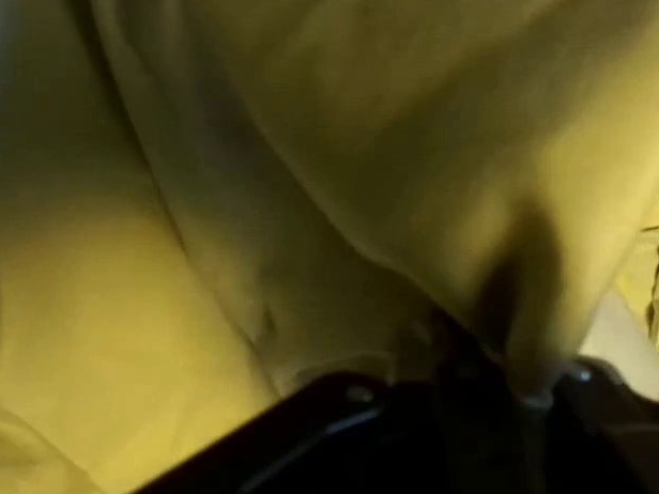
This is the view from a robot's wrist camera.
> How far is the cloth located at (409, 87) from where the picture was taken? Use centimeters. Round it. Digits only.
14
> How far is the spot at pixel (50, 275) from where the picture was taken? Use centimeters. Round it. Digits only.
21
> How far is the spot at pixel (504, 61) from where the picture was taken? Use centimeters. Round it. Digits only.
13
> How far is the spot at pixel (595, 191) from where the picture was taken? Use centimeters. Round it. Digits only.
12
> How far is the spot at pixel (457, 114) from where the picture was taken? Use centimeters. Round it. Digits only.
13
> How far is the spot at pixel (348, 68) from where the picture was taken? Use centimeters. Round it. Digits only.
15
